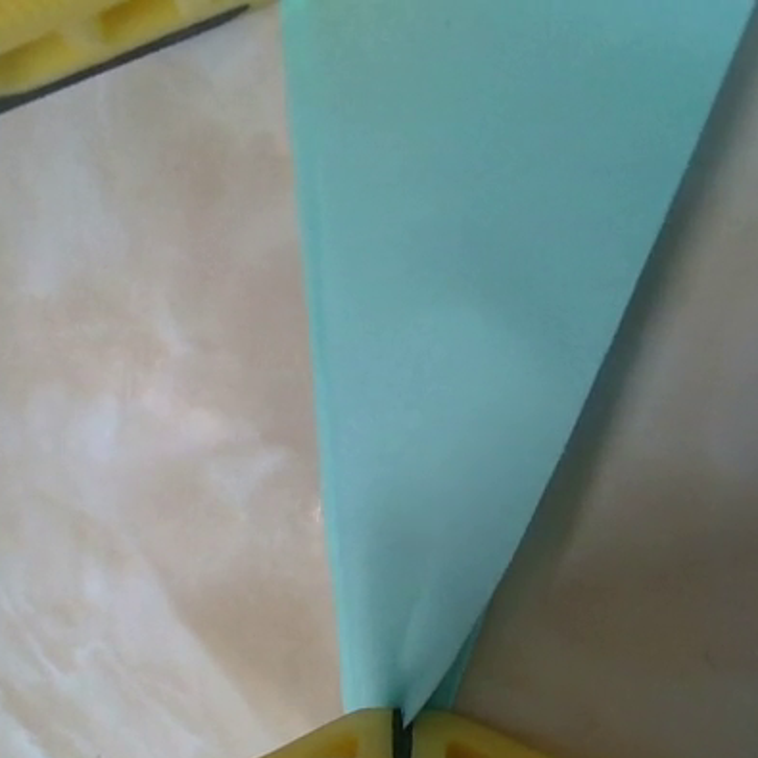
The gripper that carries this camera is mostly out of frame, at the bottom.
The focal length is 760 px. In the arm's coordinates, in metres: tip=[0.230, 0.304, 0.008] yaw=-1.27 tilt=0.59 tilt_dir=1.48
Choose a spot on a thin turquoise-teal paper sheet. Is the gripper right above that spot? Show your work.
Thin turquoise-teal paper sheet: pixel (492, 148)
Where the gripper would land: (414, 746)
Offset right in the image ≈ 0.010 m
Offset up in the image ≈ 0.069 m
Image right, in the arm's axes = (cos(yaw), sin(yaw)) = (cos(-1.27), sin(-1.27)) = (0.296, -0.955)
Image up, in the arm's axes = (-sin(yaw), cos(yaw)) = (0.955, 0.296)
Move = offset right × image right + offset up × image up = 0.010 × (0.296, -0.955) + 0.069 × (0.955, 0.296) = (0.069, 0.011) m
New position = tip + move = (0.230, 0.304) + (0.069, 0.011) = (0.299, 0.315) m
Distance to move = √(0.069² + 0.011²) = 0.070 m
Lined up (within 0.02 m)? 0.070 ≥ 0.02, so no
